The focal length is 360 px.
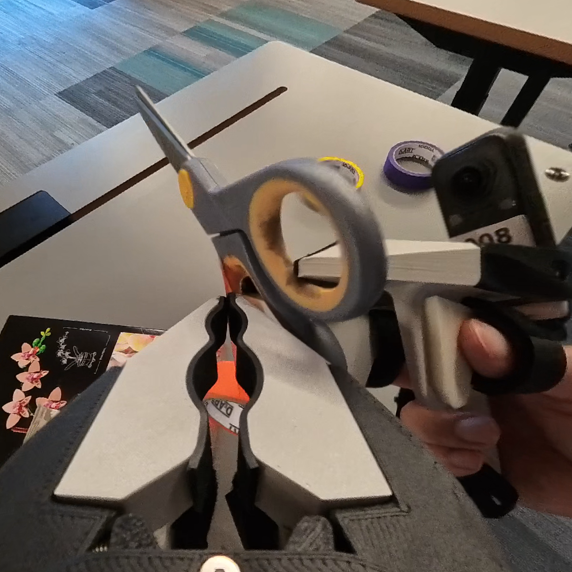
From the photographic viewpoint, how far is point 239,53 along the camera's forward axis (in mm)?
2629

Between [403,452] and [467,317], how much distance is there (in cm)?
8.5

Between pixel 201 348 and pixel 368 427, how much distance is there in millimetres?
49

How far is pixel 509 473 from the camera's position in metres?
0.180

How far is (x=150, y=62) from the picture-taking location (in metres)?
2.517

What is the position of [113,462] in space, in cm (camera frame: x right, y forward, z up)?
(-3.4, 6.2, -3.5)

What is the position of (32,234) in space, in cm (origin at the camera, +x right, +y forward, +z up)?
(-41.4, 53.4, 8.2)

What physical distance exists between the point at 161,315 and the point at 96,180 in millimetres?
327

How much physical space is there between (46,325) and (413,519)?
42.8 cm

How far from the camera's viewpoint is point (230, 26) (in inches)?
113.29

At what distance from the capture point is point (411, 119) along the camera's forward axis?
792mm

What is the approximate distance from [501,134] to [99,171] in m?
0.634

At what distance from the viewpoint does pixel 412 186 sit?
2.157 ft

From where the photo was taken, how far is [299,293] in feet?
0.373

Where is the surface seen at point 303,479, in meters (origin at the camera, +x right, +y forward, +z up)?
(0.003, 0.064, -0.037)

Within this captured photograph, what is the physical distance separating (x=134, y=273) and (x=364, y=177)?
39.7 cm

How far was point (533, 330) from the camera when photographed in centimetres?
14.1

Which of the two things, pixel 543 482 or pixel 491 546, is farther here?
pixel 543 482

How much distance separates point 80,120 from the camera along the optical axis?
207.1 cm
